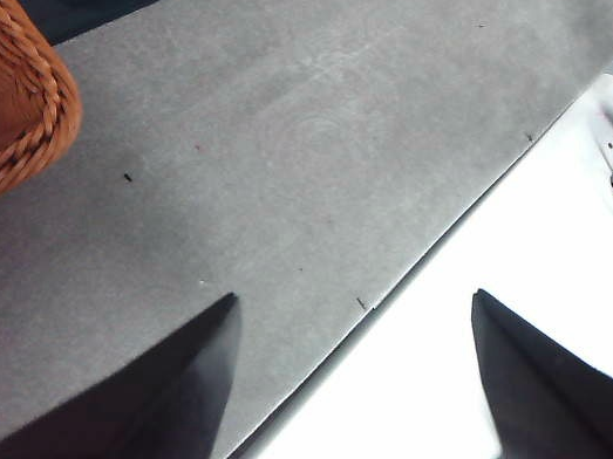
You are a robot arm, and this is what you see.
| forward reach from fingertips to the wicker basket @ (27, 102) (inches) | 5.2 |
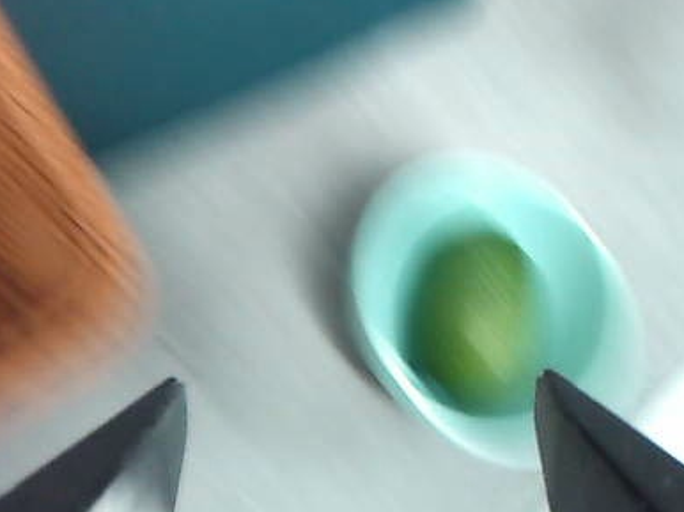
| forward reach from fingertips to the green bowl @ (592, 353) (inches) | 7.7 |
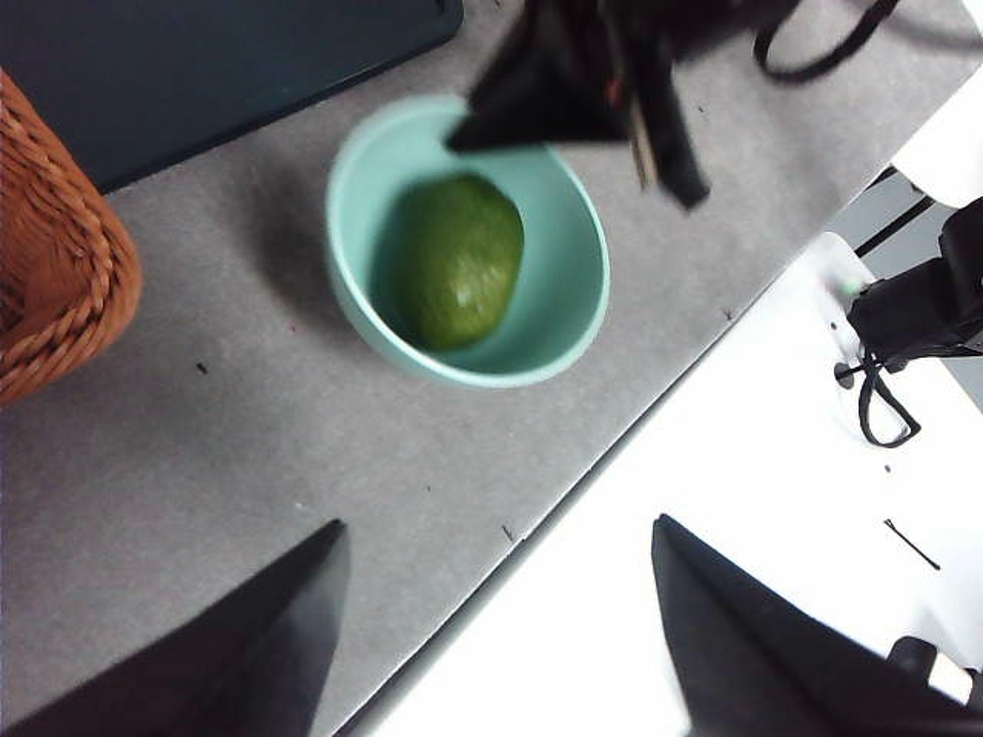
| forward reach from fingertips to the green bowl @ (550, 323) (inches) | 8.6 |
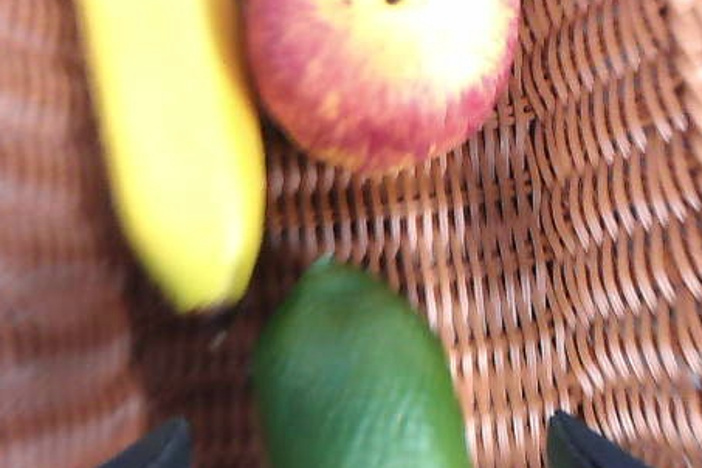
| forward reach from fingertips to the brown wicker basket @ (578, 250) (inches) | 3.9 |
